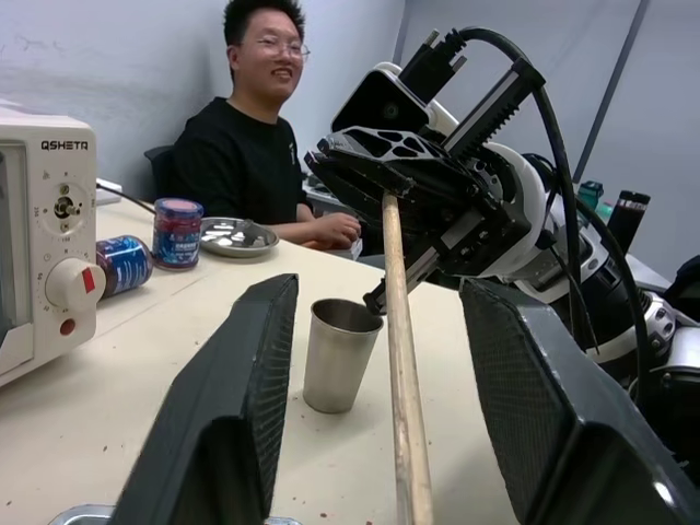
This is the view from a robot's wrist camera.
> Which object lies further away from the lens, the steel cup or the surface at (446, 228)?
steel cup
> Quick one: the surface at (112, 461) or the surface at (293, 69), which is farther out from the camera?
surface at (293, 69)
